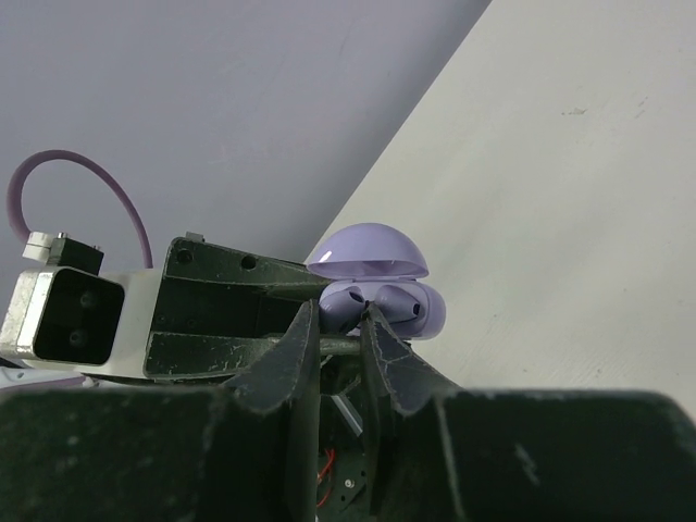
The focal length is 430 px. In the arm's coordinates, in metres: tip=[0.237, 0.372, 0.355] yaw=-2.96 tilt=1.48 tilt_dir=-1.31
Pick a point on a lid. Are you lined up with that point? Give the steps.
Lid: pixel (363, 249)
Spot straight below the gripper: (591, 438)
Error right in the image ≈ 0.013 m, after correcting for the viewing angle (in raw pixels, the point is left of the landing spot)
Error up in the image ≈ 0.017 m
Image right, in the arm's axes = (cos(yaw), sin(yaw)) = (cos(-2.96), sin(-2.96)) = (-0.984, -0.181)
Image up, in the arm's axes = (-sin(yaw), cos(yaw)) = (0.181, -0.984)
Move = error right × image right + error up × image up = 0.013 × (-0.984, -0.181) + 0.017 × (0.181, -0.984) = (-0.010, -0.019) m
Target = tip + move = (0.237, 0.372) + (-0.010, -0.019) = (0.227, 0.353) m
Distance to move = √((-0.010)² + (-0.019)²) = 0.021 m
Lined up (within 0.02 m)? 0.021 ≥ 0.02, so no
